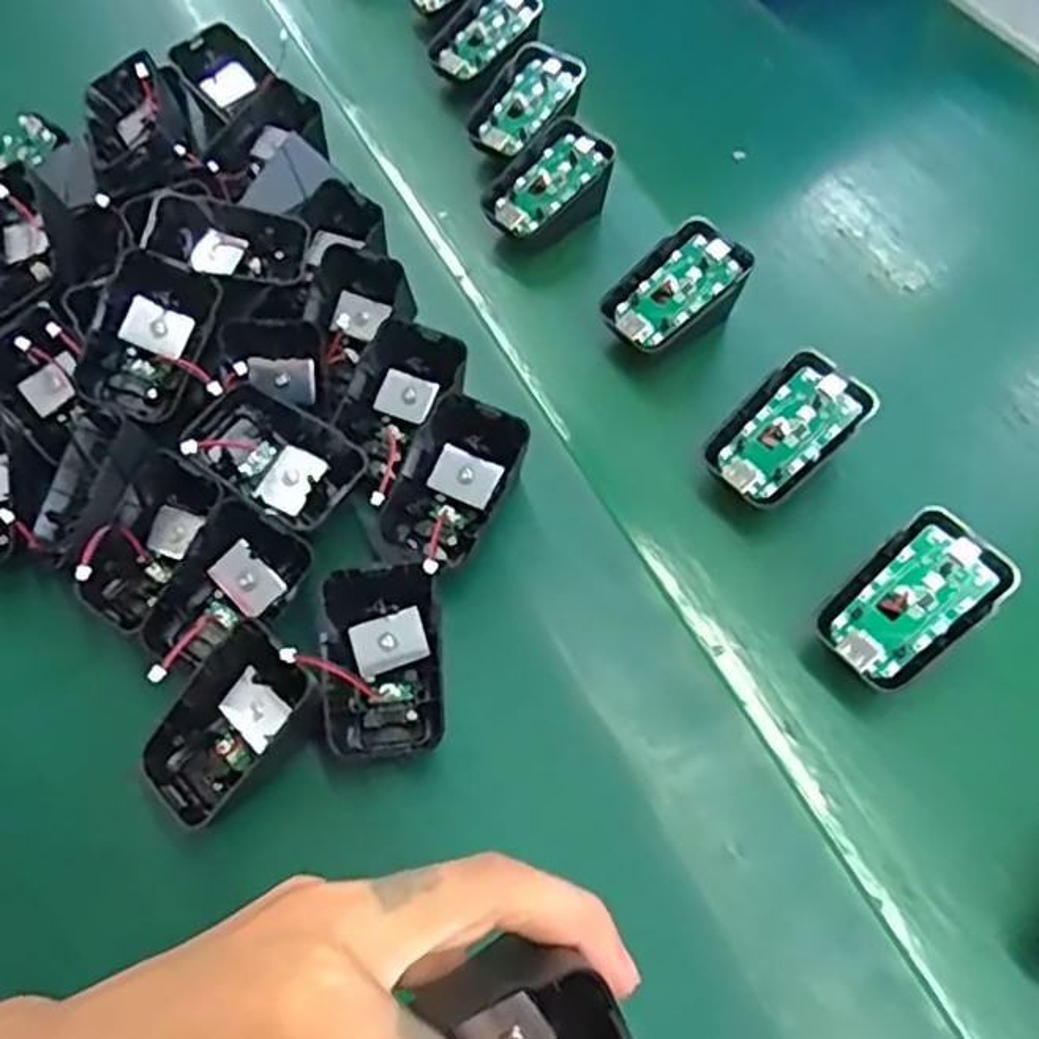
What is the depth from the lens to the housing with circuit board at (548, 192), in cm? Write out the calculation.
Edges: (603, 137), (505, 236)
True span across the line of sight ≈ 7.4 cm
Span in pixels = sqrt((603 - 505)^2 + (236 - 137)^2) = 139 px
Focal length ≈ 890 px
Distance from the camera = focal length * true span / span in pixels = 890 * 7.4 / 139 = 47.4 cm
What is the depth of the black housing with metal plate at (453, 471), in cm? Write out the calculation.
Edges: (491, 405), (416, 554)
True span across the line of sight ≈ 6.8 cm
Span in pixels = sqrt((491 - 416)^2 + (554 - 405)^2) = 167 px
Distance from the camera = focal length * true span / span in pixels = 890 * 6.8 / 167 = 36.2 cm
